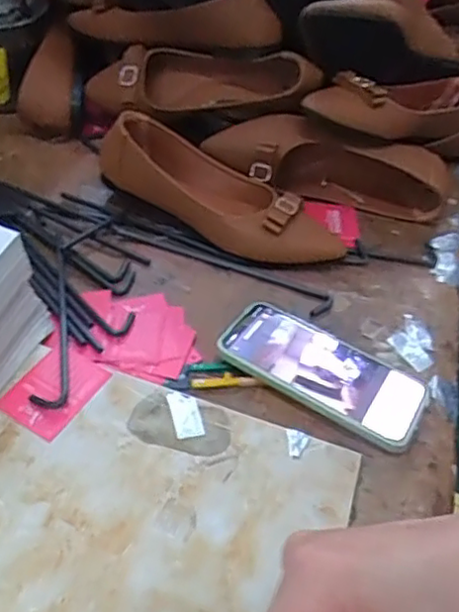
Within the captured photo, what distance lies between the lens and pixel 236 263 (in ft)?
2.017

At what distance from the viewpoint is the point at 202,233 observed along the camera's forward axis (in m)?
0.618

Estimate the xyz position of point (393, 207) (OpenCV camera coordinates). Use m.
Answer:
(0.181, -0.109, 0.720)

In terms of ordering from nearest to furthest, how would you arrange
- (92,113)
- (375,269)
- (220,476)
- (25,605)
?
(25,605)
(220,476)
(375,269)
(92,113)

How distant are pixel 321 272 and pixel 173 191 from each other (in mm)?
163

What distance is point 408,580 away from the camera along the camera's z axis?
227 millimetres

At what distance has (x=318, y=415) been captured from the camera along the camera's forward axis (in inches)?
19.91

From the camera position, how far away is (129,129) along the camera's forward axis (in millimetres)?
634

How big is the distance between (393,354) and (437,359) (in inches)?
1.51

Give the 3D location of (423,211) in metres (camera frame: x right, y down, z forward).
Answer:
(0.213, -0.104, 0.716)

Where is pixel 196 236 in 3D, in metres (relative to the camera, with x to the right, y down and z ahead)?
(-0.033, -0.069, 0.635)

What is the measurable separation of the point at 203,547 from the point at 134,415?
108 mm

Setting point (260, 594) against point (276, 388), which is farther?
point (276, 388)

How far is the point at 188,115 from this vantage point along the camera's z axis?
69.6cm

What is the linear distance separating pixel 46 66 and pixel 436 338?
19.32 inches

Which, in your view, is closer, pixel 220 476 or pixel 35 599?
pixel 35 599

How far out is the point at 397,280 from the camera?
641mm

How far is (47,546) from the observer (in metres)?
0.414

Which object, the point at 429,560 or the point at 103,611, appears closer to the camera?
the point at 429,560

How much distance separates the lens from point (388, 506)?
472 millimetres

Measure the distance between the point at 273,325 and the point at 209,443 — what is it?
127 millimetres

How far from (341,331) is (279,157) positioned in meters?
0.221

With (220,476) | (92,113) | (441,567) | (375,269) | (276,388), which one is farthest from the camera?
(92,113)
